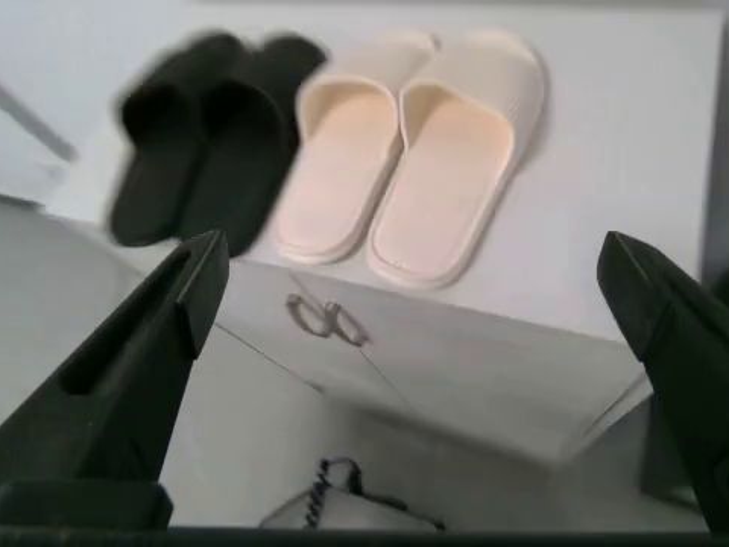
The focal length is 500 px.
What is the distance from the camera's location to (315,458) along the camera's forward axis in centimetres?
98.9

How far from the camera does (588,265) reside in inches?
15.11

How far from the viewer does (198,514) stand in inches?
38.76

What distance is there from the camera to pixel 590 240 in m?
0.389

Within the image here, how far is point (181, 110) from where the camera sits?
524 millimetres

